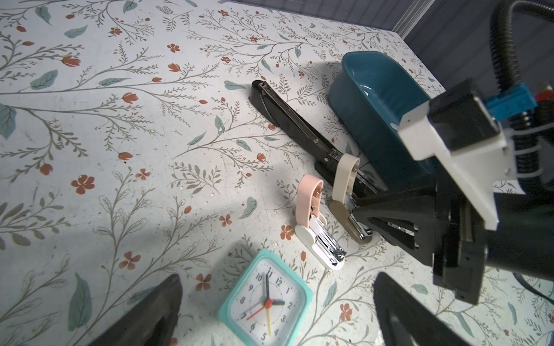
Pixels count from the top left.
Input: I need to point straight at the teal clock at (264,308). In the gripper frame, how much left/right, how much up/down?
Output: You'd move 0.9 centimetres left and 7.5 centimetres down.
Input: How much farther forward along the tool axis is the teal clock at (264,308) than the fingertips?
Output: 3.4 centimetres in the pointing direction.
